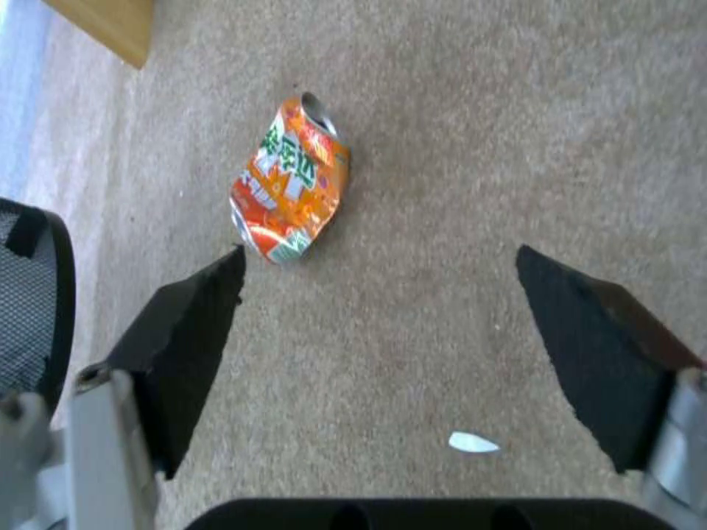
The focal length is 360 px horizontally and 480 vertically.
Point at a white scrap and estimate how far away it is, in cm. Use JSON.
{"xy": [474, 443], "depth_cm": 21.9}
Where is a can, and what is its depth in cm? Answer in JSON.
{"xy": [289, 189], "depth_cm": 30.3}
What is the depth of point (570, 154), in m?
0.221
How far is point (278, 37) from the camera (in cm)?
39.6
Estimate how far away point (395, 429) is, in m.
0.248
